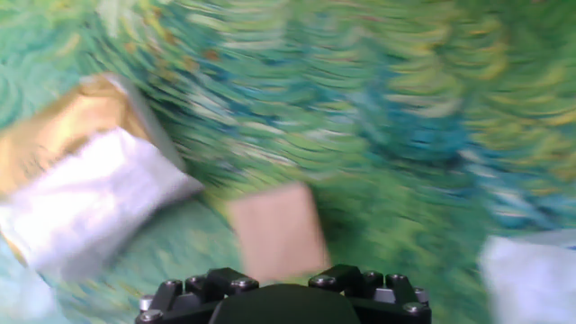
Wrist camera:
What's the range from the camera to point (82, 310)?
That's 0.35 m.
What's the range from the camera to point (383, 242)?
That's 0.35 m.
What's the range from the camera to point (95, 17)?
That's 0.35 m.
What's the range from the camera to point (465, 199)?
That's 0.35 m.
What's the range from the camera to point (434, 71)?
That's 0.35 m.
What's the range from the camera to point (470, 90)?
That's 0.35 m.
